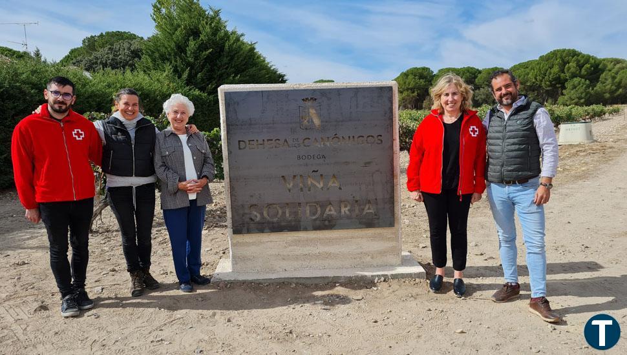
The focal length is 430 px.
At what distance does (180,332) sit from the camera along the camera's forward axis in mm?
3191

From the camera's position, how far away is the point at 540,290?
328cm

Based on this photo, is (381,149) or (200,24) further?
(200,24)

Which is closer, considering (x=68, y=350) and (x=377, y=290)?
(x=68, y=350)

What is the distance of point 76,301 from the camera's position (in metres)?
3.60

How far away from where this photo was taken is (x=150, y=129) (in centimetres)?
376

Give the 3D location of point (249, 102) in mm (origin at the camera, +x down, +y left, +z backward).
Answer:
(-701, 593, -4020)

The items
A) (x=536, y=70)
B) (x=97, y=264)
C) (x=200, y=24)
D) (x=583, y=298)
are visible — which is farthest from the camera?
(x=536, y=70)

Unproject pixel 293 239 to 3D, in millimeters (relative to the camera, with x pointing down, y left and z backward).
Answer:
(598, 191, -4180)

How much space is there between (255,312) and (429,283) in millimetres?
1629

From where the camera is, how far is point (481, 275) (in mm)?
4238

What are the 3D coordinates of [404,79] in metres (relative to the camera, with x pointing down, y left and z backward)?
(-16.58, -15.48, -73.06)

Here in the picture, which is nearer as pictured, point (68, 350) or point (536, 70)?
point (68, 350)

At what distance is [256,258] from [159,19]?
17.8 meters

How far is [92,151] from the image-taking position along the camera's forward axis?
3633mm

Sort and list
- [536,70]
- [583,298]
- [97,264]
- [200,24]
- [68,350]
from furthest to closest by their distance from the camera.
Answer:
[536,70] > [200,24] > [97,264] > [583,298] > [68,350]

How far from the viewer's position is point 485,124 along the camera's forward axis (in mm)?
3553

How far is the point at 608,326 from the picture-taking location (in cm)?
297

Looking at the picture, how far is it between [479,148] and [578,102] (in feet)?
185

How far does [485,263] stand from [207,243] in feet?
11.1

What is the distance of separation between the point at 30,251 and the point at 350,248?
4.05 metres

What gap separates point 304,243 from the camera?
4.19 meters

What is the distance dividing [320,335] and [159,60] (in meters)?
17.6
